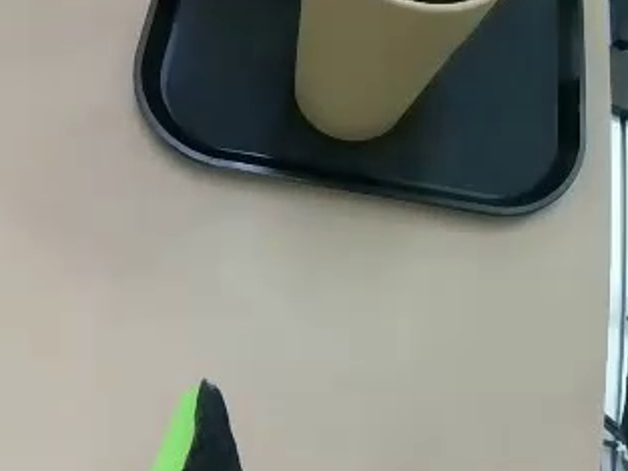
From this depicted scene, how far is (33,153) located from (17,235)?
0.046m

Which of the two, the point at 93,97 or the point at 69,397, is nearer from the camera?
the point at 69,397

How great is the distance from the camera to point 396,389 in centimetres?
37.4

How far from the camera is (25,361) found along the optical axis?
1.157ft

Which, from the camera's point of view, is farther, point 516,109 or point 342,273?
point 516,109

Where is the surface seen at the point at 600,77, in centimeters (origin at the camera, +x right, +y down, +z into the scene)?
(18.4, -10.0, 43.4)

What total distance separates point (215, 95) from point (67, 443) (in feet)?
0.669

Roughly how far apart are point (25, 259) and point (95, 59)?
12.1 centimetres

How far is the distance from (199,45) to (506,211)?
19.8cm

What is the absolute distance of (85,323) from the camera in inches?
14.24

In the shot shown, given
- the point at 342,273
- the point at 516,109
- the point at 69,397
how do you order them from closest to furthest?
the point at 69,397
the point at 342,273
the point at 516,109

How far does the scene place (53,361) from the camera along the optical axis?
1.164 feet

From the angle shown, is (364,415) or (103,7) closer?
(364,415)

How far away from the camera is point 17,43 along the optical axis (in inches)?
15.49

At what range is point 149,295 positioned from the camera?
0.370 meters

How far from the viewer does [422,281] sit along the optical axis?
39.1cm

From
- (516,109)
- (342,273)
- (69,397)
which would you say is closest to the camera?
(69,397)

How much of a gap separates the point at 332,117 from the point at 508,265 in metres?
0.129

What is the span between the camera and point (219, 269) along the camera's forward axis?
0.378 m

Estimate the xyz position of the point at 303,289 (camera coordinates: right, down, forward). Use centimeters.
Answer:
(-0.5, 2.8, 38.2)

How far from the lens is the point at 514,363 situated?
38.5 centimetres

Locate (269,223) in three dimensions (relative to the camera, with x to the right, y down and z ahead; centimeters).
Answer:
(-2.4, -0.6, 38.8)

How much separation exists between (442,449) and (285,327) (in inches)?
4.11
